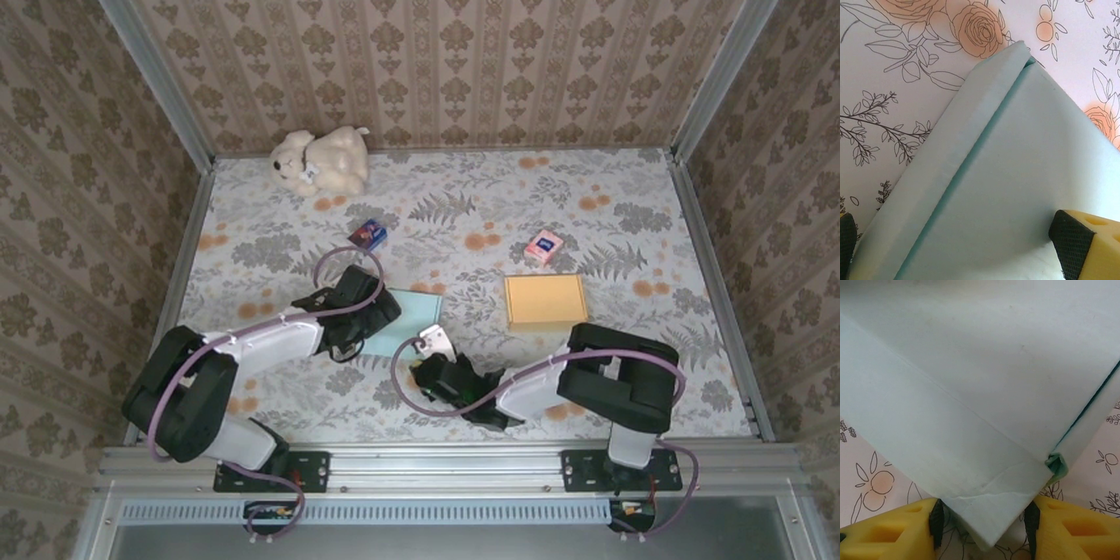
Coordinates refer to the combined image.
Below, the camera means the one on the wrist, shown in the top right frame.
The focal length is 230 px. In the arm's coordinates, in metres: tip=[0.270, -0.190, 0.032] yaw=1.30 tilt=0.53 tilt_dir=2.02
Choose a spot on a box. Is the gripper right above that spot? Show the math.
Box: at (1022, 163)
Where the gripper would land: (952, 223)
Error right in the picture ~ 0.022 m
Error up in the picture ~ 0.026 m
Picture right, in the arm's axes = (cos(yaw), sin(yaw)) = (cos(1.30), sin(1.30)) = (0.267, 0.964)
Picture up, in the arm's axes = (-sin(yaw), cos(yaw)) = (-0.964, 0.267)
Move = error right * picture right + error up * picture up = 0.022 * (0.267, 0.964) + 0.026 * (-0.964, 0.267) = (-0.019, 0.028) m
Goal = tip + move = (0.270, -0.190) + (-0.019, 0.028) = (0.251, -0.162) m
Length of the move = sqrt((-0.019)**2 + 0.028**2) = 0.034 m
Lined up (within 0.02 m)? 0.034 >= 0.02, so no
